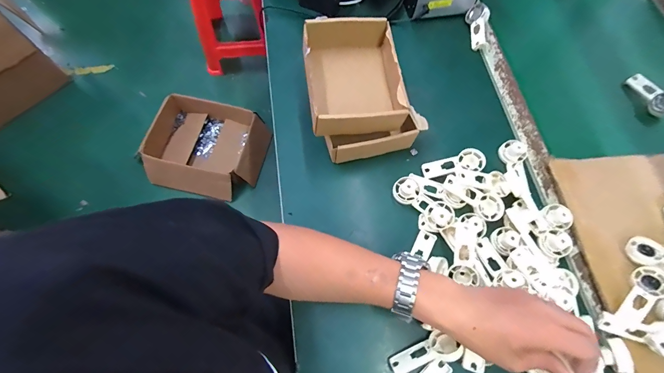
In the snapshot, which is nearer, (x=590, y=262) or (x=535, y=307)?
(x=535, y=307)

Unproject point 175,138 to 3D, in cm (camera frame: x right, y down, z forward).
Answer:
(-63.4, -19.6, 126.6)

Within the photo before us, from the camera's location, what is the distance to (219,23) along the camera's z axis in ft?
5.375

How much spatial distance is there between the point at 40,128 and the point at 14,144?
4.00 inches

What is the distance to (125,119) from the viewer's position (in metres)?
1.298

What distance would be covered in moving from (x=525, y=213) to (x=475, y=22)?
1.260 feet

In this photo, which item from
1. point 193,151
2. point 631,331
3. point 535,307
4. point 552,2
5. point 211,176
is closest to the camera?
point 535,307

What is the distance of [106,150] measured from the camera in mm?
1316

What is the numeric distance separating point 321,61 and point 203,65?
3.537 feet

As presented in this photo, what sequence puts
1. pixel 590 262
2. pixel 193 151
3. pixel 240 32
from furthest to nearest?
1. pixel 240 32
2. pixel 193 151
3. pixel 590 262

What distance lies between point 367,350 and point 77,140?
1418mm

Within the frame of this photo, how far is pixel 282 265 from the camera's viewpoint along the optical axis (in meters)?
0.358

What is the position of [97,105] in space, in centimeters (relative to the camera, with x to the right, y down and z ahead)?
(-94.4, -32.6, 125.2)

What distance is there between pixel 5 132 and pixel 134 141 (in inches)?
16.27

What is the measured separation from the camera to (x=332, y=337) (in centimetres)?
41.2

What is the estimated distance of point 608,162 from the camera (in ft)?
1.666

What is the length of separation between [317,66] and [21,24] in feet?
5.386

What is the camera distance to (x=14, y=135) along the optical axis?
3.850ft

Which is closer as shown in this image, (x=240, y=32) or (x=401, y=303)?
(x=401, y=303)

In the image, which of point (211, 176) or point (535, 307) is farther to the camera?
point (211, 176)

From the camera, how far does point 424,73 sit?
1.816ft

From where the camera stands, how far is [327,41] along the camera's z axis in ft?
1.606

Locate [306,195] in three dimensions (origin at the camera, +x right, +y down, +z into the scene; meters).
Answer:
(-0.046, 0.016, 0.552)
